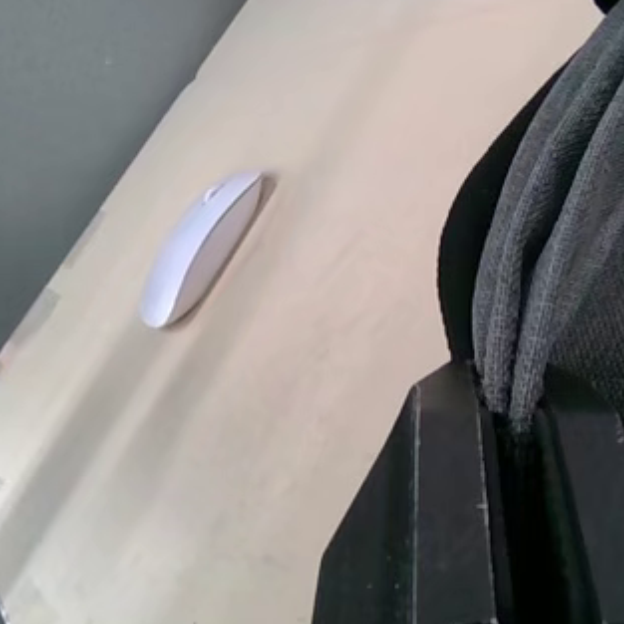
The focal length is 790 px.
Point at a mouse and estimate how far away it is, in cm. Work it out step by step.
Location: (206, 236)
Endpoints: (149, 326), (245, 172)
Apparent size = √((245 − 149)² + (326 − 172)²) = 181 px
Actual size ≈ 10.4 cm
Distance from the camera = focal length × actual size ÷ apparent size = 790 × 10.4 ÷ 181 = 45.4 cm
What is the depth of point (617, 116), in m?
0.09
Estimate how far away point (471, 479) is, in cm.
6.9
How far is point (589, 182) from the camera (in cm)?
9.0
